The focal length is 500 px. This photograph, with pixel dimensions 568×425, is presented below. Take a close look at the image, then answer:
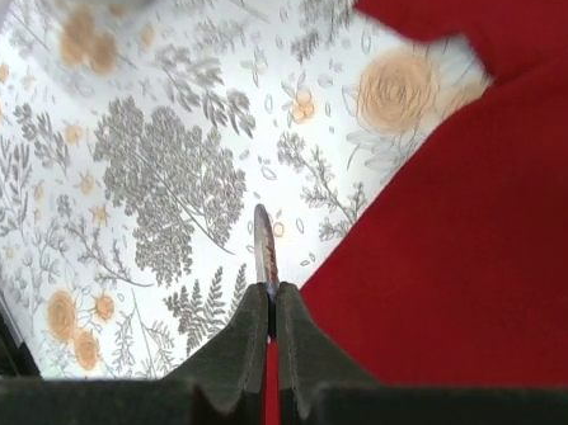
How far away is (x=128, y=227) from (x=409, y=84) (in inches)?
8.28

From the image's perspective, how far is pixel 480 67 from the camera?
0.217m

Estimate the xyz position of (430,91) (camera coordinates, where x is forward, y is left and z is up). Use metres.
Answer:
(0.229, -0.066, 0.055)

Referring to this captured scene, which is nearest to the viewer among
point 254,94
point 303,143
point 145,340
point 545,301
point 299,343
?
point 299,343

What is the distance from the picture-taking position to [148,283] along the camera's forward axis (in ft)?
1.079

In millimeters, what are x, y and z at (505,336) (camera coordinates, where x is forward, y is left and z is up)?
(201, -90, -51)

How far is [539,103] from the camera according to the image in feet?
0.641

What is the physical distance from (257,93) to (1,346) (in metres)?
0.327

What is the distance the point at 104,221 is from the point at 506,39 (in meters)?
0.281

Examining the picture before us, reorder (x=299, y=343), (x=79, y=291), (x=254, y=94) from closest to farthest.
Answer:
1. (x=299, y=343)
2. (x=254, y=94)
3. (x=79, y=291)

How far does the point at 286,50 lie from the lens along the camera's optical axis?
0.908 feet

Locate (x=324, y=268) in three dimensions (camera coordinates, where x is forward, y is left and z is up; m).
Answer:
(0.252, -0.020, -0.028)

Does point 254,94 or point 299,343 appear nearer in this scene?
point 299,343

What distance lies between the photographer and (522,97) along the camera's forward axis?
196 mm

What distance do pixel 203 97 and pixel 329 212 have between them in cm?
11.6

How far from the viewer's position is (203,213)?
0.304 m

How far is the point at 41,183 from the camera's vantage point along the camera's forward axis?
1.356 feet

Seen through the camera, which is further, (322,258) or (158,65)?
(158,65)

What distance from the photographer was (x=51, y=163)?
406 mm

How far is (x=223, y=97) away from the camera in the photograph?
30.1cm

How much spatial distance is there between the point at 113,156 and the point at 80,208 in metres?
0.054

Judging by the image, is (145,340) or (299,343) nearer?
(299,343)

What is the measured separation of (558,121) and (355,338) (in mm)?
128
